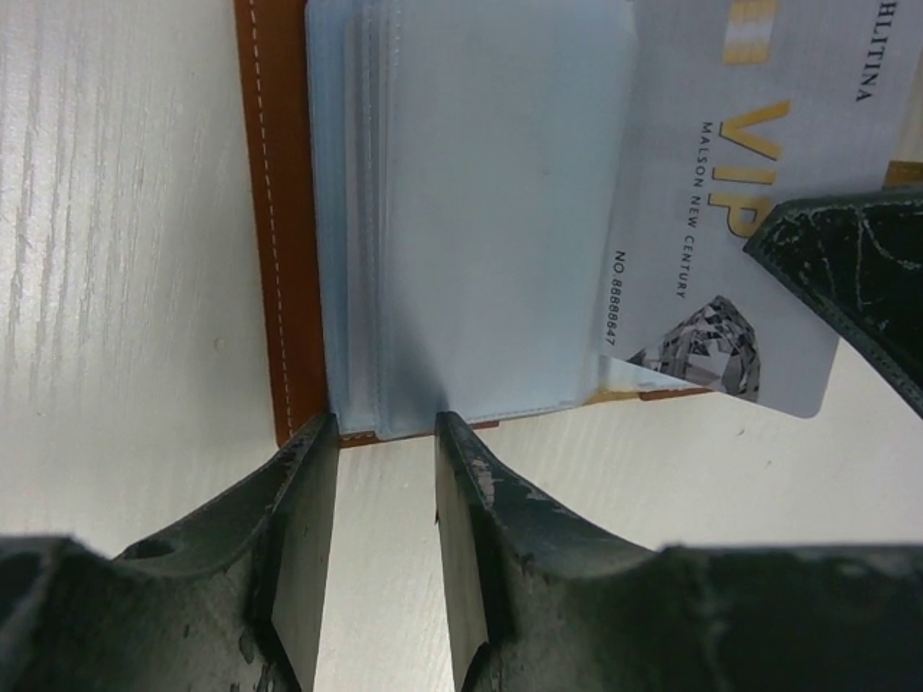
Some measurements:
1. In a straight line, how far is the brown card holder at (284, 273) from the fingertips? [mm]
43
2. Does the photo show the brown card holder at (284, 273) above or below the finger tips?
above
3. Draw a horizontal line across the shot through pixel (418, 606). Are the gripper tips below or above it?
above
